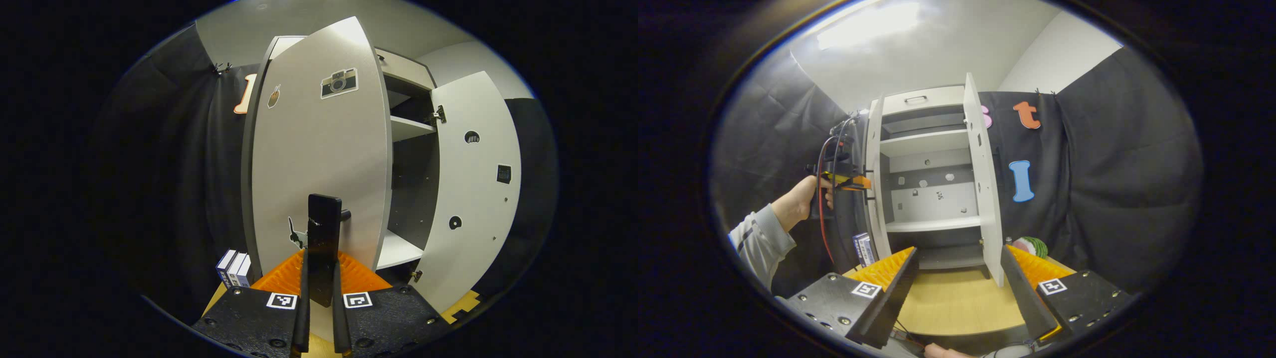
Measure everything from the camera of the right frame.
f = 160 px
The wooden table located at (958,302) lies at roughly 43.8 cm from the camera.
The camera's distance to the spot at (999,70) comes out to 167.6 cm.
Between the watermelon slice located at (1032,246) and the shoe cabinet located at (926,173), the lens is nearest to the watermelon slice.
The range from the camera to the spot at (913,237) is 88.1 cm.
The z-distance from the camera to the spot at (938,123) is 82.4 cm.
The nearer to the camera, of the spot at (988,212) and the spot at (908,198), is the spot at (988,212).
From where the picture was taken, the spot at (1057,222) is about 97.6 cm away.
